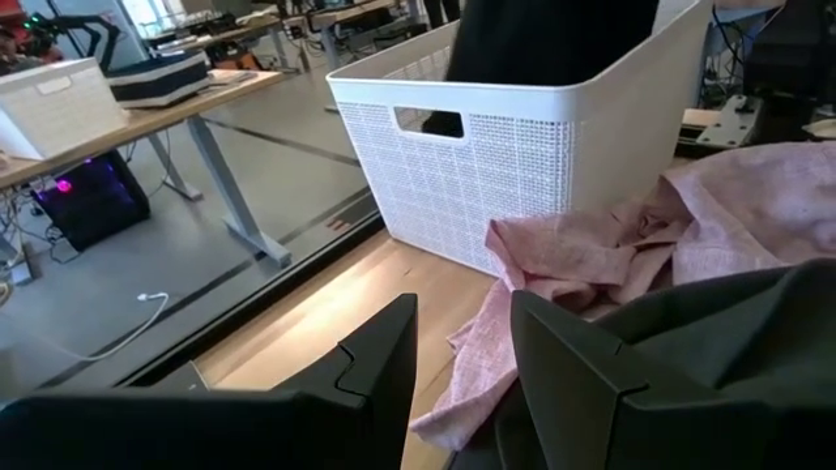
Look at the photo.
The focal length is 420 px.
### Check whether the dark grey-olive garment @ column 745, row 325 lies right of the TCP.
yes

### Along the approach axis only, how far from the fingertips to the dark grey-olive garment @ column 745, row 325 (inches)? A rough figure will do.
4in

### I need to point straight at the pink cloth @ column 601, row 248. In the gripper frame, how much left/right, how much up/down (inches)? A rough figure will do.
right by 5in, down by 3in

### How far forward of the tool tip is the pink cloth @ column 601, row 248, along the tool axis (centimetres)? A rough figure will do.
22cm

